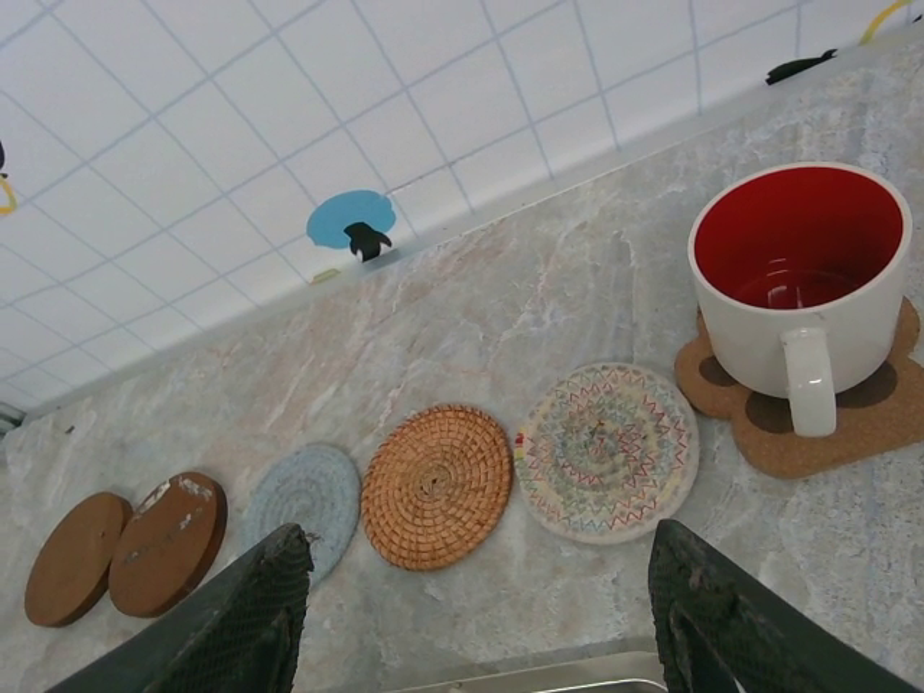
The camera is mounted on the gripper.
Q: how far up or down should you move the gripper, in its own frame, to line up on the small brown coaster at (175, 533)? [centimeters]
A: The up/down move of the end effector in its own frame that lines it up with the small brown coaster at (175, 533) is 24.3 centimeters down.
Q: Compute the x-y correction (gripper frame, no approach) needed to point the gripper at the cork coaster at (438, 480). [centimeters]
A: The alignment correction needed for the cork coaster at (438, 480) in the gripper frame is 2.3 centimeters left and 15.7 centimeters down.
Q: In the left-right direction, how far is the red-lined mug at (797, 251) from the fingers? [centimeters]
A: About 16.8 centimeters right, I think.
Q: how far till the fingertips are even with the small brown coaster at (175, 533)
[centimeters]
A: 25.1 centimeters or so.
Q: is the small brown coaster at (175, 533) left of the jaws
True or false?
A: True
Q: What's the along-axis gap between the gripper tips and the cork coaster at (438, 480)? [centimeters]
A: About 21.2 centimeters, forward only.
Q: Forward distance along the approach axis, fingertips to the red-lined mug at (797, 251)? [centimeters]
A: Approximately 21.8 centimeters.
